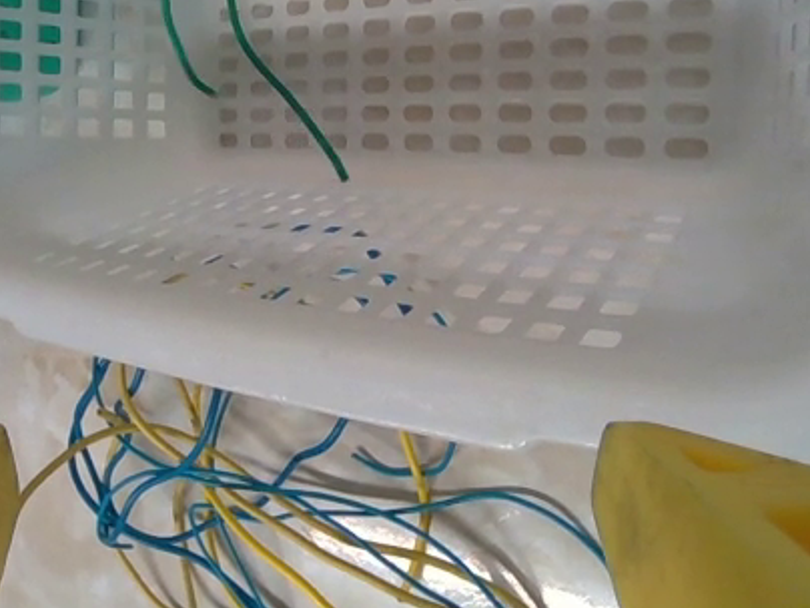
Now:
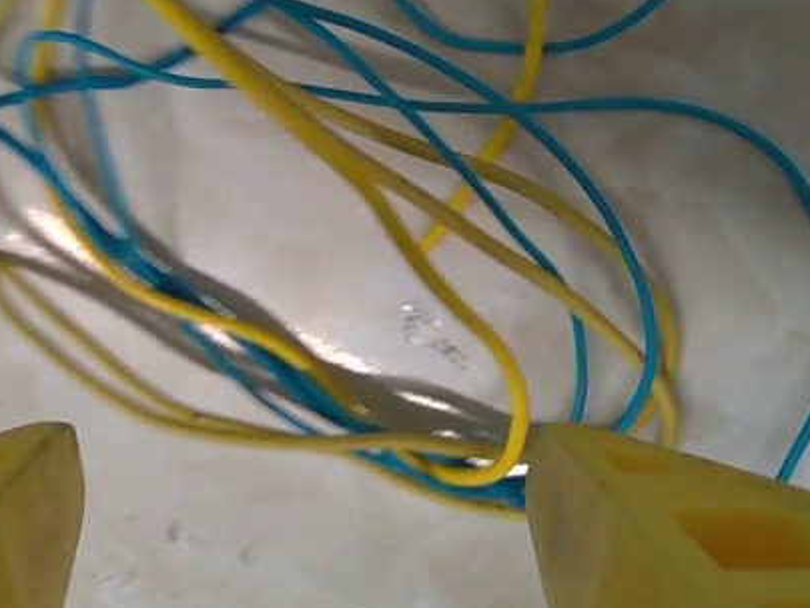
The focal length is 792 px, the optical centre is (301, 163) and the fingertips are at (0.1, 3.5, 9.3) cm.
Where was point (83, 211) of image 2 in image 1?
[236, 590]
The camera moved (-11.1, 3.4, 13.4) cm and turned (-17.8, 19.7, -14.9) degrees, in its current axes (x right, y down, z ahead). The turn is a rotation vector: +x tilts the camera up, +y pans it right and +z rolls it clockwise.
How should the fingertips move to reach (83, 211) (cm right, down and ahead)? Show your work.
Same point in image 1: (236, 590)
Lens distortion: small
With the camera's turn undone = (236, 590) rotated by (17.8, -19.7, 14.9) degrees = (-114, 274)
Disparity in x = -114 - 83 = -197 px
Pixels from centre = -114 - 301 = -415 px
Depth = (focal length · move right - pixels from centre · move ahead) / disparity = (792 · (-11.1) - (-415) · 13.4) / (-197) = (-8791.2 - (-5561)) / (-197) = -3230.2 / (-197) = 16.4 cm
Right of the camera = (x - centre x) · depth / focal length = (83 - 301) · 16.4 / 792 = -4.5 cm
Down from the camera = (y - centre y) · depth / focal length = (211 - 163) · 16.4 / 792 = 1.0 cm
Offset = (right, down, depth) - fingertips = (-4.5, 1.0, 16.4) - (0.1, 3.5, 9.3) = (-4.6, -2.5, 7.1) cm
Between the fingers? no
